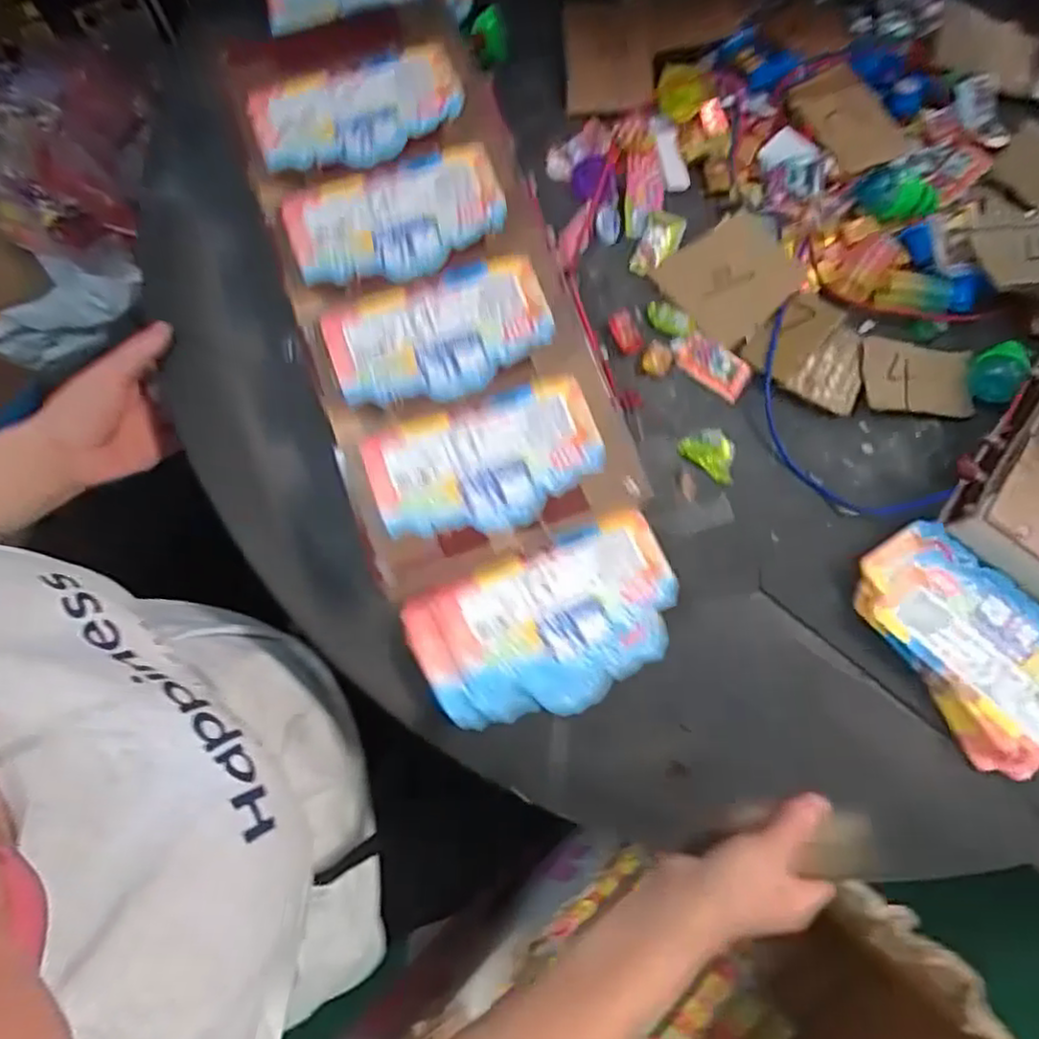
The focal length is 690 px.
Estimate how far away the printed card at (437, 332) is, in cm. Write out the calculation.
Endpoints: (332, 373), (549, 305)
Physical size ≈ 14.6 cm
Size in pixels = sqrt((549 - 332)^2 + (373 - 305)^2) = 227 px
Depth = focal length * physical size / size in pixels = 690 * 14.6 / 227 = 44.4 cm
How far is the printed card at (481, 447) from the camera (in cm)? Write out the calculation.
Endpoints: (374, 503), (598, 431)
Physical size ≈ 14.6 cm
Size in pixels = sqrt((598 - 374)^2 + (503 - 431)^2) = 235 px
Depth = focal length * physical size / size in pixels = 690 * 14.6 / 235 = 42.9 cm
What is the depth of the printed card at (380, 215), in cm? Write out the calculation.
Endpoints: (292, 254), (504, 192)
Physical size ≈ 14.8 cm
Size in pixels = sqrt((504 - 292)^2 + (254 - 192)^2) = 221 px
Depth = focal length * physical size / size in pixels = 690 * 14.8 / 221 = 46.2 cm
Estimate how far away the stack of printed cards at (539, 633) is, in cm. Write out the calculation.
Endpoints: (429, 685), (675, 574)
Physical size ≈ 17.4 cm
Size in pixels = sqrt((675 - 429)^2 + (685 - 574)^2) = 270 px
Depth = focal length * physical size / size in pixels = 690 * 17.4 / 270 = 44.5 cm
